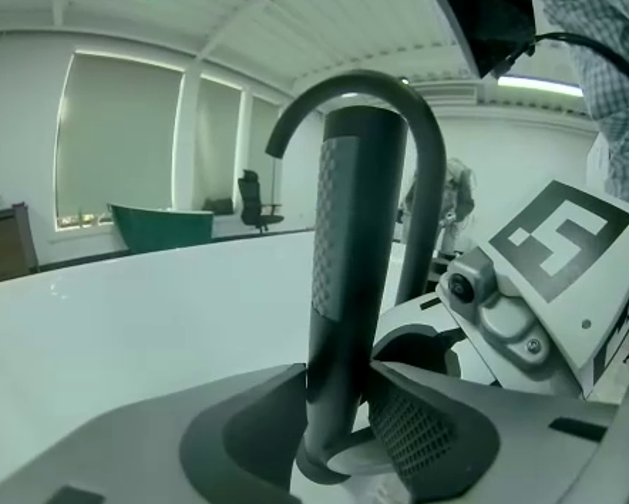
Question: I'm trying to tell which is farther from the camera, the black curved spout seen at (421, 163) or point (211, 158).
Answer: point (211, 158)

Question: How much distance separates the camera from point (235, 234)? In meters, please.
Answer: 3.60 metres

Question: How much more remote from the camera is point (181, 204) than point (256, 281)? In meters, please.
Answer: 2.32 metres

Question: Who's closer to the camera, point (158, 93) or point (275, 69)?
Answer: point (158, 93)

